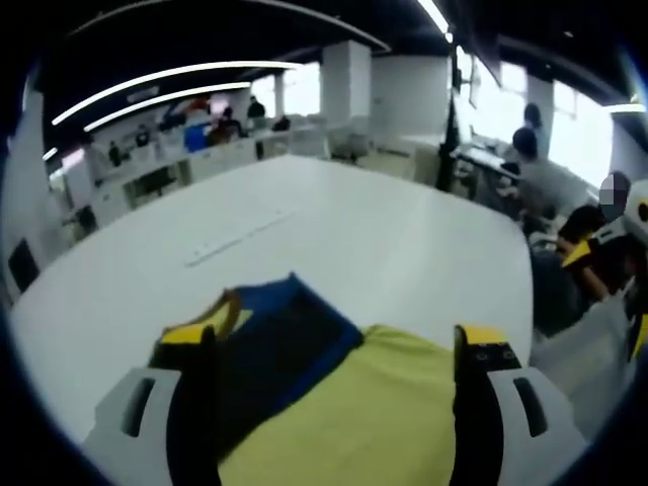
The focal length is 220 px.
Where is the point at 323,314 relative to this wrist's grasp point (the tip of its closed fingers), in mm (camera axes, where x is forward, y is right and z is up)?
(148, -10, -52)

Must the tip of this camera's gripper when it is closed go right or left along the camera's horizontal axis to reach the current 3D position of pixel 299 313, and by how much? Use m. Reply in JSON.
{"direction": "left", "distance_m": 0.042}

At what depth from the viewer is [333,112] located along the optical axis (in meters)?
3.94

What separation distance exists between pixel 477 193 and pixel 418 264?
164.8 cm

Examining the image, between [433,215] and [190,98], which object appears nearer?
[433,215]

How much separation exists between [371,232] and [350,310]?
21.3cm

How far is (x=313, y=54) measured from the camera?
12.347ft

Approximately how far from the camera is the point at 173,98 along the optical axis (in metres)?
3.63

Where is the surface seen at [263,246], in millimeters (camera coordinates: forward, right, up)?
(416, -138, -19)

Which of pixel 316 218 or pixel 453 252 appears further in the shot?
pixel 316 218

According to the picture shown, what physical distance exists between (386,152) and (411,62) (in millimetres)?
2361

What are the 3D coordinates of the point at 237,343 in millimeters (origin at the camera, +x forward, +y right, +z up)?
(228, -120, -135)

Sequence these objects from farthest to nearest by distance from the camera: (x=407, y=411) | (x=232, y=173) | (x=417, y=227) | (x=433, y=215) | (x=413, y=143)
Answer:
(x=413, y=143) → (x=232, y=173) → (x=433, y=215) → (x=417, y=227) → (x=407, y=411)

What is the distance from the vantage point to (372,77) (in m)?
4.02

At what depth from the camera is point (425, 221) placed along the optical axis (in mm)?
501

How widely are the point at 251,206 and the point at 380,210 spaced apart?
0.35m

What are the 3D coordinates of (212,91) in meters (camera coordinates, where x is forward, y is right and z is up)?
(4.298, -3.377, 4.070)

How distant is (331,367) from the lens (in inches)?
8.35

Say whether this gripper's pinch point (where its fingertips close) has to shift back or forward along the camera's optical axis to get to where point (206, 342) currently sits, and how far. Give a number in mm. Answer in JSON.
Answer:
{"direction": "back", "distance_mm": 46}

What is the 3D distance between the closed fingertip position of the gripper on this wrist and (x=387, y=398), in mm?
147

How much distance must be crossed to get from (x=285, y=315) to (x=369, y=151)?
3.54 m

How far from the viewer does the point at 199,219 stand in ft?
1.70

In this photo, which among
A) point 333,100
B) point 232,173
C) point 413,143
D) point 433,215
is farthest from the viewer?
point 333,100

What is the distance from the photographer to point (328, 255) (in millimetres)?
392

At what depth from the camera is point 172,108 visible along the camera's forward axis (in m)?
3.77

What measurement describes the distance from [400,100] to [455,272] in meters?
4.94

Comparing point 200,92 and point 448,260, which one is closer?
point 448,260
